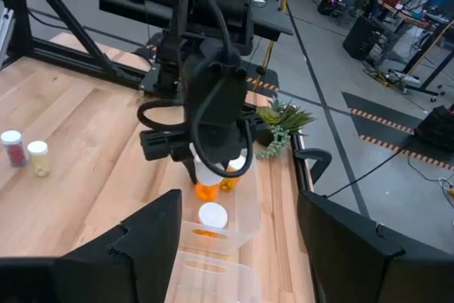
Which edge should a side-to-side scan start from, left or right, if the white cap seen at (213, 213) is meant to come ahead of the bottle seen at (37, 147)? right
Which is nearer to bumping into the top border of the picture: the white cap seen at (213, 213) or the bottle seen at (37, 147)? the bottle
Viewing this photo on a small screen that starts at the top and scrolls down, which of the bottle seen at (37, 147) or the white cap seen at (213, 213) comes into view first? the bottle
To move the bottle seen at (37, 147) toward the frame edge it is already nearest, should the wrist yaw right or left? right
